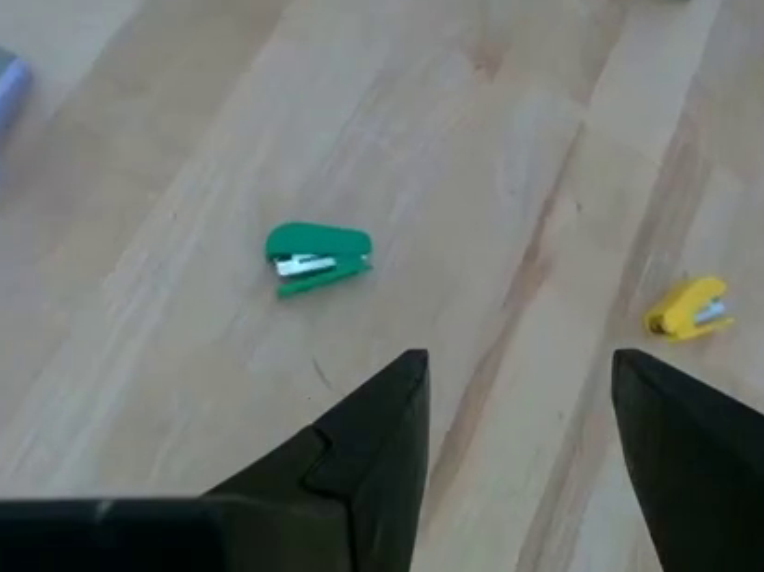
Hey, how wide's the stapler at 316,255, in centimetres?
roughly 2.4 cm

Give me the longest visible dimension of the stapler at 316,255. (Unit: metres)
roughly 0.035 m

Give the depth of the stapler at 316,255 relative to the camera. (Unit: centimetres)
roughly 22.5 cm

